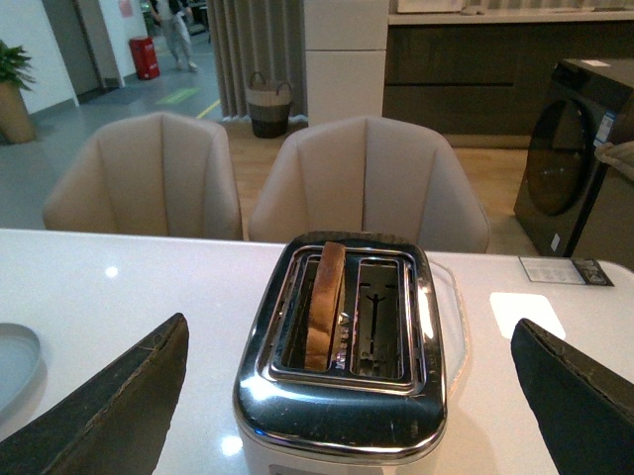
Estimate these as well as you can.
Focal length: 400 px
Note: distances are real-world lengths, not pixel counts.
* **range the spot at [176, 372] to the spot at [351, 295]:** 270 mm
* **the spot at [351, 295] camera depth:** 354 mm
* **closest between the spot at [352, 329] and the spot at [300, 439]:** The spot at [300, 439]
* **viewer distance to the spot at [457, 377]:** 493 mm
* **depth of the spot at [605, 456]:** 72 mm
